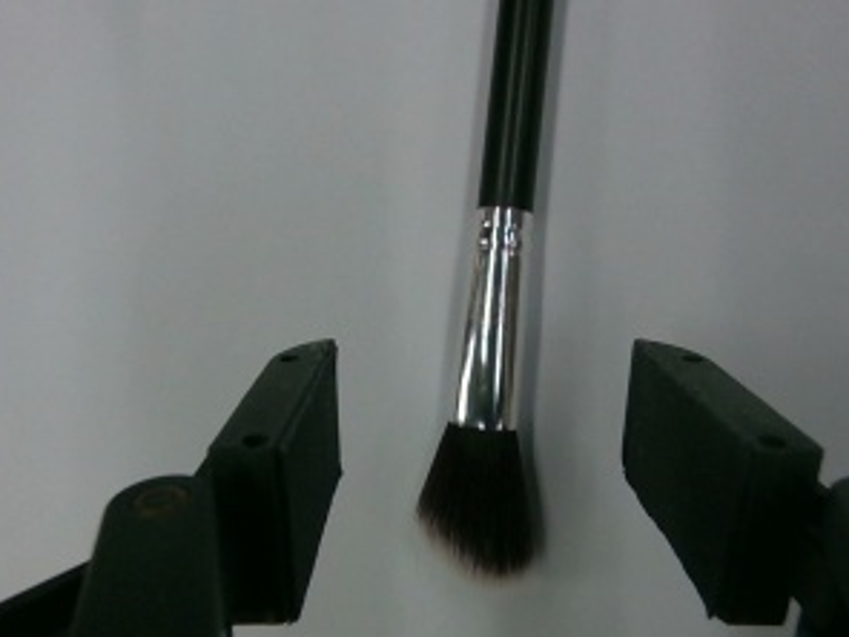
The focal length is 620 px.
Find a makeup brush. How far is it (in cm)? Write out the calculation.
Pixel: (471, 509)
Endpoints: (474, 569), (490, 72)
Size in pixels = √((490 - 474)² + (569 - 72)²) = 497 px
True size ≈ 11.5 cm
Depth = focal length · true size / size in pixels = 620 · 11.5 / 497 = 14.3 cm
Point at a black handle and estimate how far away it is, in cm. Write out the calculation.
Pixel: (511, 150)
Endpoints: (492, 101), (540, 106)
Size in pixels = √((540 - 492)² + (106 - 101)²) = 48 px
True size ≈ 1.1 cm
Depth = focal length · true size / size in pixels = 620 · 1.1 / 48 = 14.2 cm
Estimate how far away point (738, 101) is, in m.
0.13
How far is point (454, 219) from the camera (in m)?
0.15
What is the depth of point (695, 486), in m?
0.08
